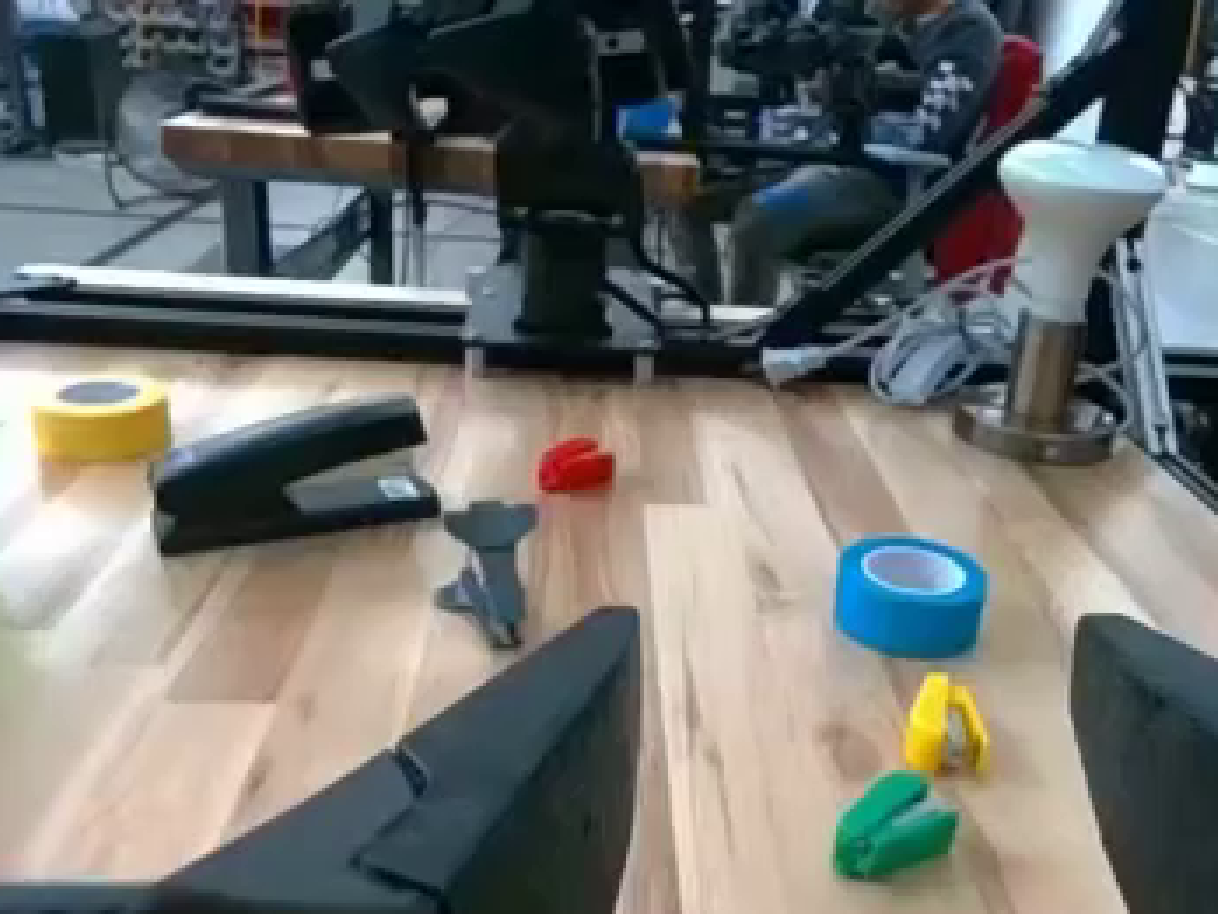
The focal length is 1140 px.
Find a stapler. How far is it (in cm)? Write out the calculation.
Position in the image: (236, 492)
Edges: (283, 419), (299, 534)
Size in the image = √((299 − 283)² + (534 − 419)²) = 116 px
True size ≈ 5.0 cm
Distance = focal length × true size / size in the image = 1140 × 5.0 / 116 = 49.1 cm
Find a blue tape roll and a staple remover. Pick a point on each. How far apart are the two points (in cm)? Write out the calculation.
Blue tape roll: pixel (911, 583), depth ≈ 47.5 cm
Staple remover: pixel (897, 828), depth ≈ 33.6 cm
Difference in the image plane ≈ 6.5 cm
Depth difference = 47.5 − 33.6 = 13.9 cm
Total distance = √(difference in the image plane² + depth difference²) = √(6.5² + 13.9²) = 15.3 cm
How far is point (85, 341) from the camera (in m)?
0.706
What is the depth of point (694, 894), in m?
0.323
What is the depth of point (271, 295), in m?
0.766
